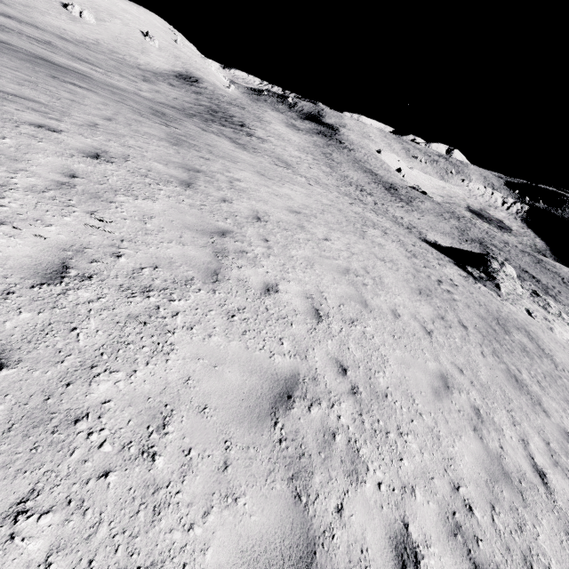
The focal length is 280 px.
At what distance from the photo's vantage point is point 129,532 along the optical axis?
1.99 metres

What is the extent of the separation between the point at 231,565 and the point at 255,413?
4.19ft

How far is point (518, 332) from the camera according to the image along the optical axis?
14.3 m

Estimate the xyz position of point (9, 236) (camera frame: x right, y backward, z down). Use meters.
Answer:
(-3.35, -3.46, -0.58)

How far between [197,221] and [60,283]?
3428mm

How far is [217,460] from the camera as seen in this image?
104 inches

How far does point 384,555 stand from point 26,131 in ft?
28.1

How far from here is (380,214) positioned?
33812 millimetres

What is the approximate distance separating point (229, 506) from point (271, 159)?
26.3 m

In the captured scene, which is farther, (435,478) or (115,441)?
(435,478)

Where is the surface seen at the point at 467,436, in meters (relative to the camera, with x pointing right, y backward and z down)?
(3.17, -4.94, 2.63)

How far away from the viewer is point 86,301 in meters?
3.30

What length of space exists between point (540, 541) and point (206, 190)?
9557mm

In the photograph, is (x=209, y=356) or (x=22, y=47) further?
(x=22, y=47)

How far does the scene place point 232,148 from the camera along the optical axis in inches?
693

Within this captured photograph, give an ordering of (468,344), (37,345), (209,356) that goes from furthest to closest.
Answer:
(468,344), (209,356), (37,345)

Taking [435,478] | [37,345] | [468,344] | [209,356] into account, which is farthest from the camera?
[468,344]

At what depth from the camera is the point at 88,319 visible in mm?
3131

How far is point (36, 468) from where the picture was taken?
2.02 meters

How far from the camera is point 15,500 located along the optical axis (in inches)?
72.8

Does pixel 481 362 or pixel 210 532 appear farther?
pixel 481 362

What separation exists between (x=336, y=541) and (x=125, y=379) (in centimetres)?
249

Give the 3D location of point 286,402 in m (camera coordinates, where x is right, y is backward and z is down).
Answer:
(0.03, -3.58, 1.48)
